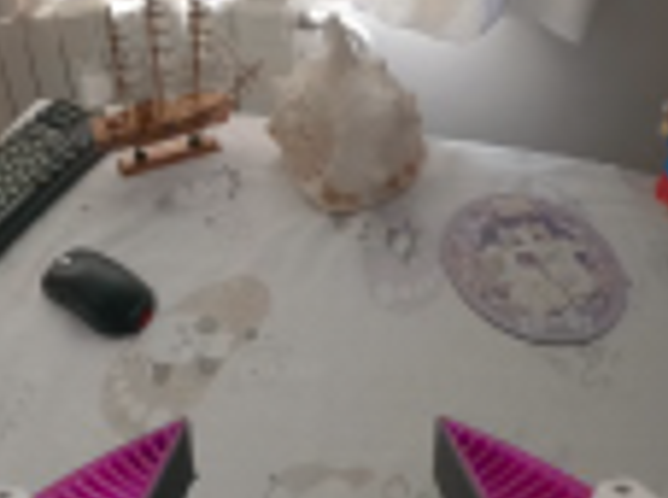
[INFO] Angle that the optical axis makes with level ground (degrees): 46°
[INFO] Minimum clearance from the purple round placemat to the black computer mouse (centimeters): 29.2 centimetres
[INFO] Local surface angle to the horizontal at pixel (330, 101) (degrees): 57°
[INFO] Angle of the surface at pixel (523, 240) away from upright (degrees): 90°
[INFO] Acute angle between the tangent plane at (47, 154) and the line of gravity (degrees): 83°
